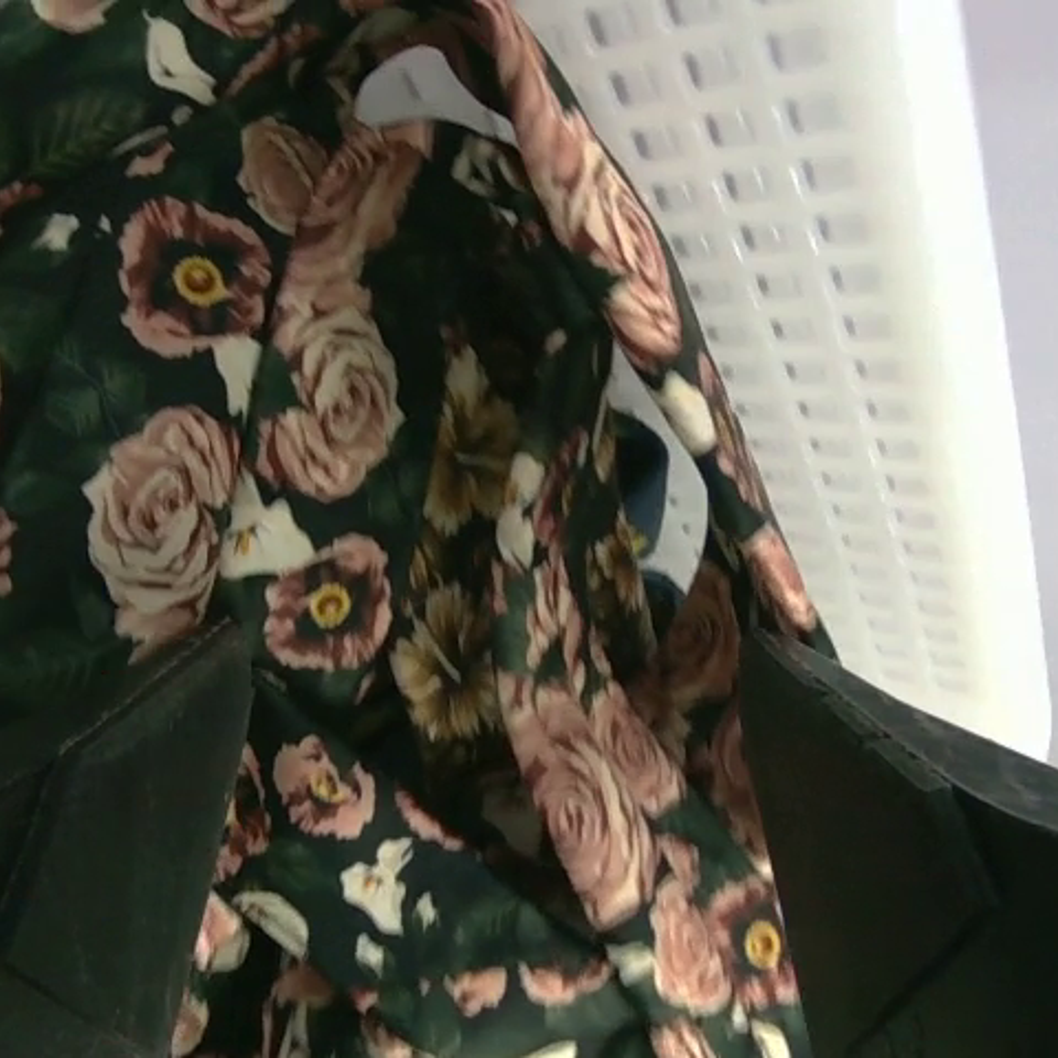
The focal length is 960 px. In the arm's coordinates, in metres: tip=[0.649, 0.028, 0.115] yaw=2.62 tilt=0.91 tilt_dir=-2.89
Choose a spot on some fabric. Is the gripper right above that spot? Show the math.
Fabric: pixel (159, 375)
Spot straight below the gripper: (388, 604)
Offset right in the image ≈ -0.034 m
Offset up in the image ≈ 0.043 m
Image right, in the arm's axes = (cos(yaw), sin(yaw)) = (cos(2.62), sin(2.62)) = (-0.867, 0.498)
Image up, in the arm's axes = (-sin(yaw), cos(yaw)) = (-0.498, -0.867)
Move = offset right * image right + offset up * image up = -0.034 * (-0.867, 0.498) + 0.043 * (-0.498, -0.867) = (0.008, -0.054) m
Target = tip + move = (0.649, 0.028) + (0.008, -0.054) = (0.657, -0.026) m
Length of the move = sqrt(0.008^2 + (-0.054)^2) = 0.055 m
Lined up (within 0.02 m)? 0.055 >= 0.02, so no
